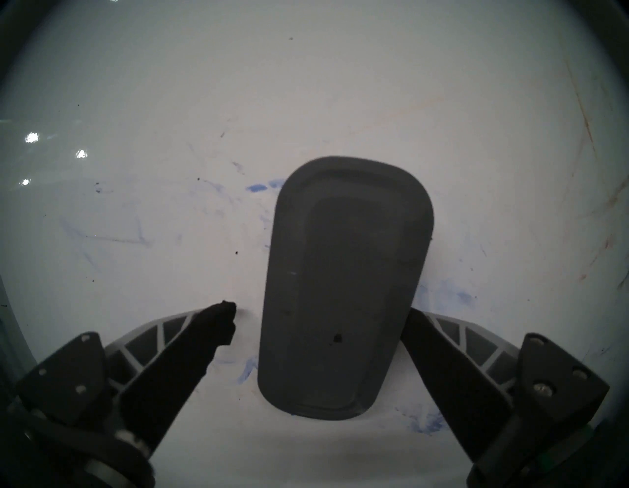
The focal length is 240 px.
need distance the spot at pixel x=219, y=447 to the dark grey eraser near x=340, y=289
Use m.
0.181 metres

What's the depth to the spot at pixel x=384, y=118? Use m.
0.093 metres

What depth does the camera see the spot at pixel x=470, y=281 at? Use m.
0.109 metres

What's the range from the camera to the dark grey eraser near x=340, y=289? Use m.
0.092 metres

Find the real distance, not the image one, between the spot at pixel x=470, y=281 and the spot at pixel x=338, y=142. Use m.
0.090 metres

